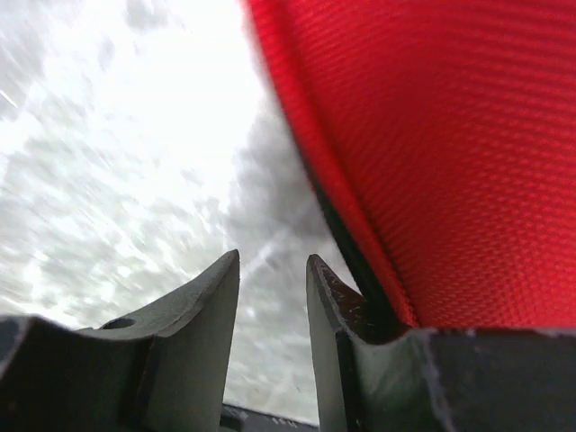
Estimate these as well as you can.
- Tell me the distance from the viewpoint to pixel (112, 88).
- about 151 millimeters
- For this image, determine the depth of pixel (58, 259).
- about 205 millimeters
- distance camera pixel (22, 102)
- about 158 millimeters
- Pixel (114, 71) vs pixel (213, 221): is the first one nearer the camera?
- yes
